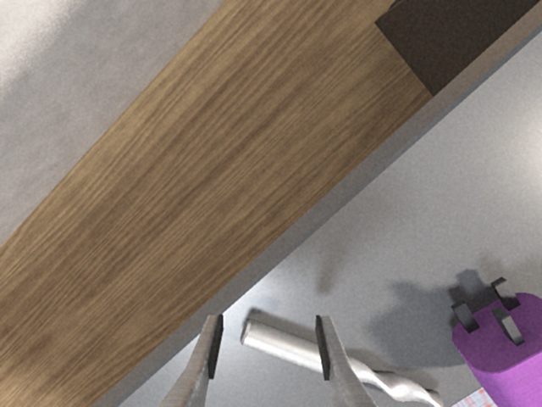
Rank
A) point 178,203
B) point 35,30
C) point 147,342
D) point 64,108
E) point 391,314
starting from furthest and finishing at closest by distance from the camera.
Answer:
point 147,342 > point 178,203 > point 64,108 > point 35,30 > point 391,314

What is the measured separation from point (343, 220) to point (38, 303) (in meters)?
1.17

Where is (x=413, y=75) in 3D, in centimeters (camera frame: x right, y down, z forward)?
(35.7, -31.9, 90.6)

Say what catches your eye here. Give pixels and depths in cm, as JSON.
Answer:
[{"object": "charger", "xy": [506, 349], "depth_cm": 16.3}]

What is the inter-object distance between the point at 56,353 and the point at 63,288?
8.78 inches

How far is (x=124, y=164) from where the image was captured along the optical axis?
0.95 metres

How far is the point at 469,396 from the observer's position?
0.20 m

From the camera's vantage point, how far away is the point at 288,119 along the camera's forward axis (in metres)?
0.93

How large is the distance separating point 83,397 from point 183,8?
3.813ft

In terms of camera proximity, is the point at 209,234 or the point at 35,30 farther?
the point at 209,234

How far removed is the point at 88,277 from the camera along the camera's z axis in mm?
1035

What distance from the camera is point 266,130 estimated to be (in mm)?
935

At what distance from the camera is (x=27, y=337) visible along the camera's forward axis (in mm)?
1083

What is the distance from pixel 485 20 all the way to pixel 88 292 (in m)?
1.12

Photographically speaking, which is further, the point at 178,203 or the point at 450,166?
the point at 178,203

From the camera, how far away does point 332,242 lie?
0.18 metres

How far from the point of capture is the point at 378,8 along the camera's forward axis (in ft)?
2.83

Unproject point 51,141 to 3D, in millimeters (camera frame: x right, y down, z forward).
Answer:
(-419, -119, 691)
